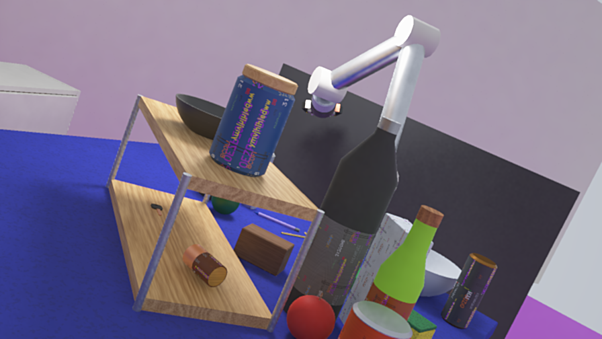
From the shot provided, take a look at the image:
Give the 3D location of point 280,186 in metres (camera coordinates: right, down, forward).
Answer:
(-0.027, 0.023, 0.778)

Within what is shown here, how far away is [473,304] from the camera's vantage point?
105.1 cm

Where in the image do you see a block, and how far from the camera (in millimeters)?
(263, 249), 955 millimeters

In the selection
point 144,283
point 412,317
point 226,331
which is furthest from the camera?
point 412,317

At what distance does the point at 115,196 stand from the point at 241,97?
35.4 centimetres

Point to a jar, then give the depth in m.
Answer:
(252, 122), 0.733 m

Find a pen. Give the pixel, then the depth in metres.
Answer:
(277,221), 1.233 metres

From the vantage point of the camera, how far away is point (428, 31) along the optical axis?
1.26m

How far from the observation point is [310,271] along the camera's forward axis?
819mm

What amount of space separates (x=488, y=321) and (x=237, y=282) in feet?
1.95

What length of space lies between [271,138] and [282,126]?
0.92 inches

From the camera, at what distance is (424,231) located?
723 millimetres

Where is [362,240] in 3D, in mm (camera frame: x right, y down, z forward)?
(85, 99, 809)

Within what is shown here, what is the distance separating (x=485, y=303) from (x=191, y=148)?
102.1cm

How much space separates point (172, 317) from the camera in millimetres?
703

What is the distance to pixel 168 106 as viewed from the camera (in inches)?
40.02

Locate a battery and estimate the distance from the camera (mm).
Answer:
[205, 265], 779 mm

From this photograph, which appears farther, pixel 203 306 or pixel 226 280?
pixel 226 280

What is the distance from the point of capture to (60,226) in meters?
0.82

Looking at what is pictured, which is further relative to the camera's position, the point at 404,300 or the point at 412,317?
the point at 412,317

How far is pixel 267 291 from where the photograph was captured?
0.88 metres
